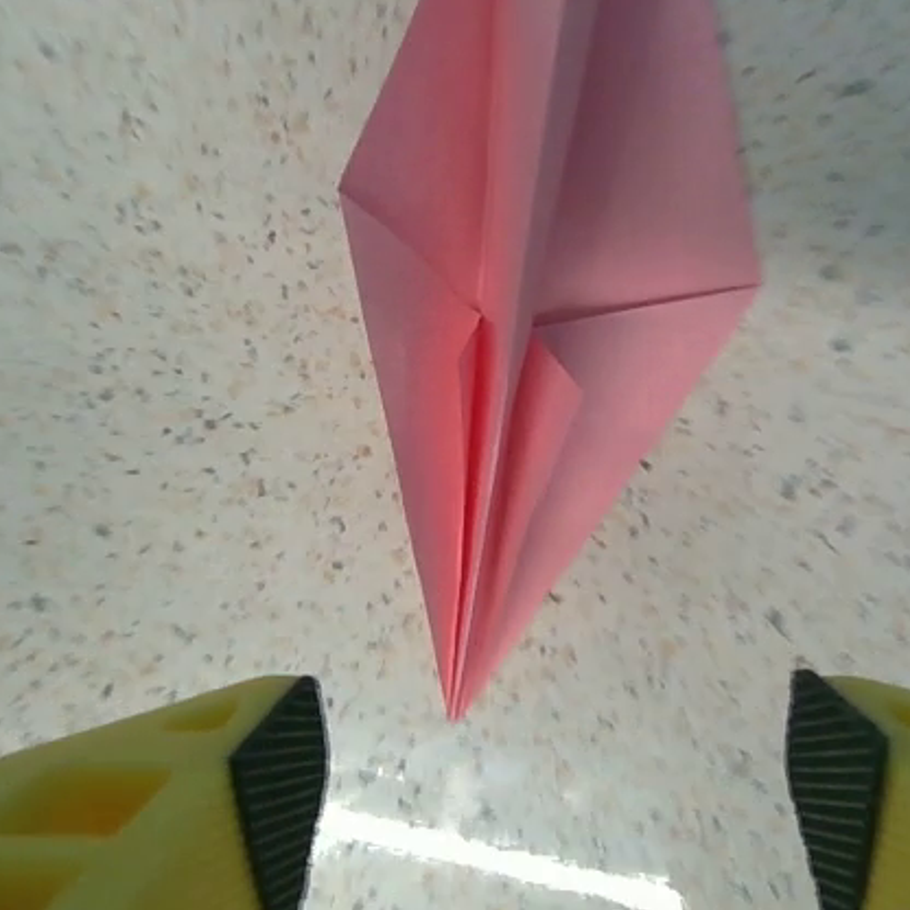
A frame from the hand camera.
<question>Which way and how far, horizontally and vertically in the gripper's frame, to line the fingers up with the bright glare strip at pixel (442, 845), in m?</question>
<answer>0.028 meters to the left, then 0.125 meters down</answer>
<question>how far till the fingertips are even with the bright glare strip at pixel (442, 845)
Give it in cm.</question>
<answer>7.6 centimeters</answer>
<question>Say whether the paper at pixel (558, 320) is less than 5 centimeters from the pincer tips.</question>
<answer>no</answer>
